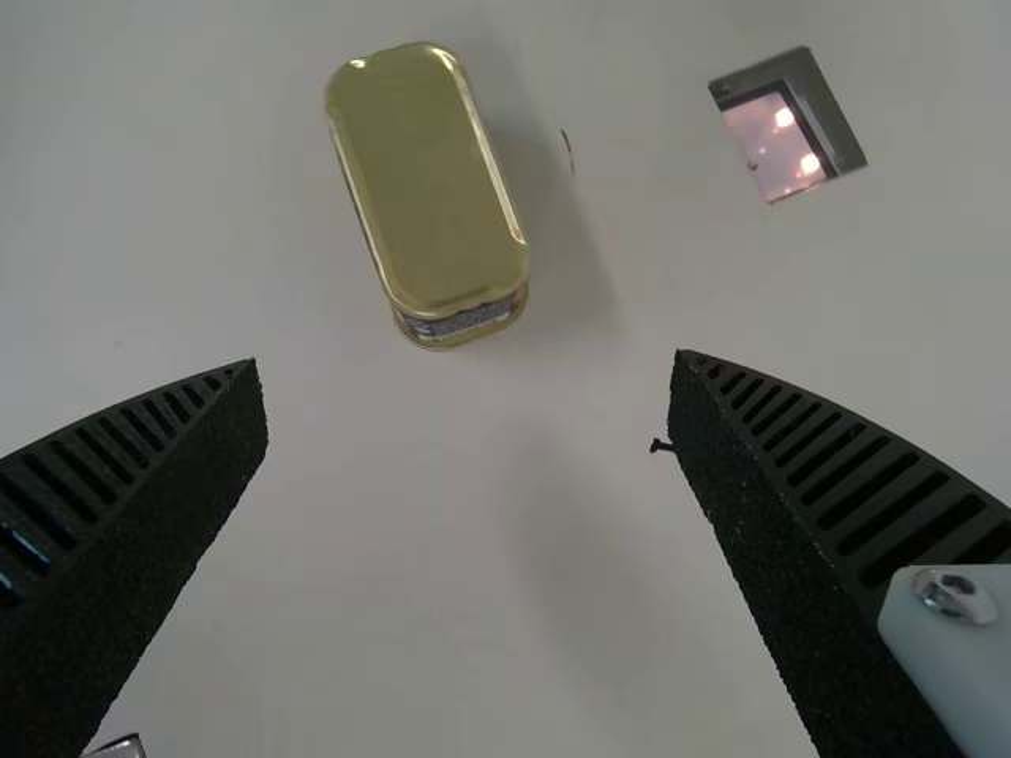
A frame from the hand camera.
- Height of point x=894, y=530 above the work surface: 18 centimeters.
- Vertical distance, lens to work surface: 25 centimeters.
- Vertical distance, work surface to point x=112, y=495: 17 centimeters.
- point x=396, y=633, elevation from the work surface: 0 centimeters.
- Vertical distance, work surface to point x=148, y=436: 15 centimeters.
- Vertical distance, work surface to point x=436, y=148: 5 centimeters.
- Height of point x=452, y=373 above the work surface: 0 centimeters.
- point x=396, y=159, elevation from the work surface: 5 centimeters.
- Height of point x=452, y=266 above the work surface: 5 centimeters.
